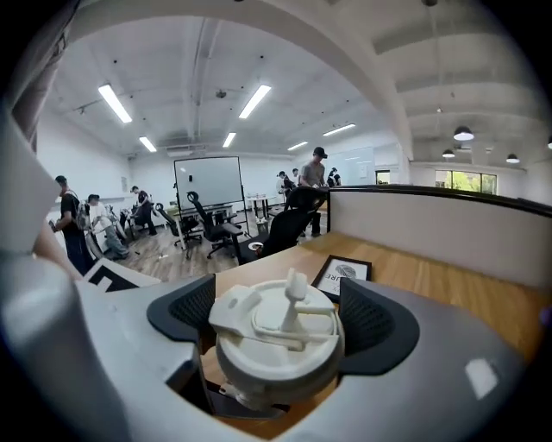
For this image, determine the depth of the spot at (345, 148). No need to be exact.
183 in.
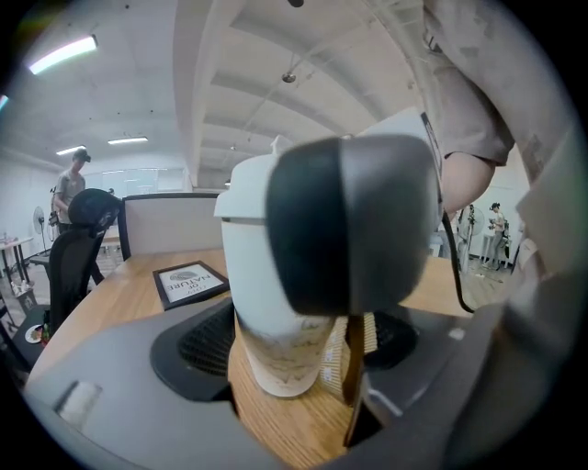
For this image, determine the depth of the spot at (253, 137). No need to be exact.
173 in.
